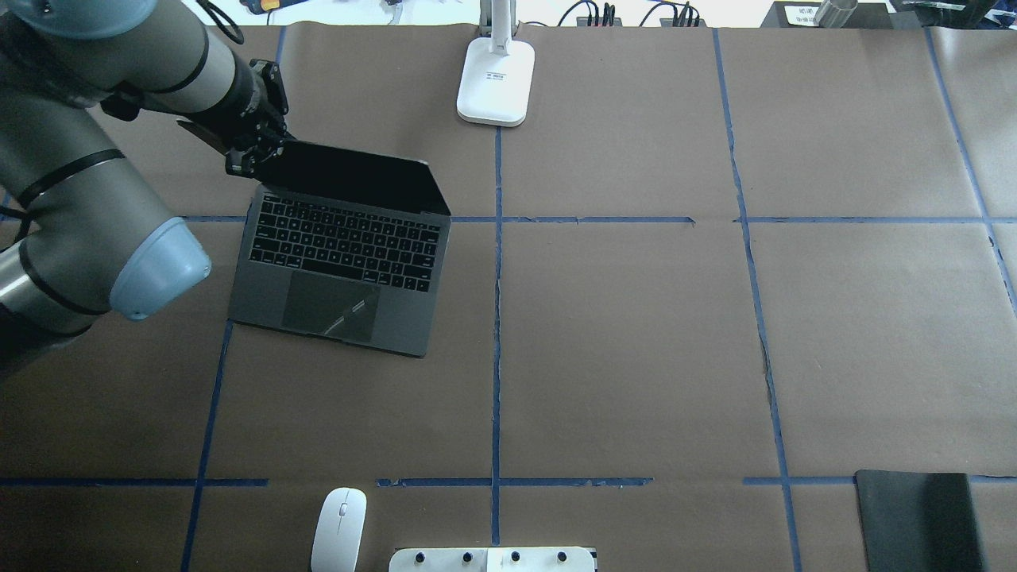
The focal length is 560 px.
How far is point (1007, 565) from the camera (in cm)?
72.5
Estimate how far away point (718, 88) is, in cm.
99.0
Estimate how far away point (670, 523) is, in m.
0.740
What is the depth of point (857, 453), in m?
0.774
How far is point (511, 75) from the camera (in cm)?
97.1
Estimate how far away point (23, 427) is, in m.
0.766
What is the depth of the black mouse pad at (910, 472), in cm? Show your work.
Physical span ≈ 14.6 cm
Endpoints: (854, 472), (966, 473)
Apparent span = √((966 - 854)² + (473 - 472)²) = 112 px
Depth = focal length · physical span / apparent span = 560 · 14.6 / 112 = 73.0 cm
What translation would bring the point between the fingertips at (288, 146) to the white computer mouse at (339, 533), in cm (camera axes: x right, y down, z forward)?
4.8, 48.1, 4.2
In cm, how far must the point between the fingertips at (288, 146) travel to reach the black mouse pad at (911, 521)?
94.0
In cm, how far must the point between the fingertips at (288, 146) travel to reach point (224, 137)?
13.6
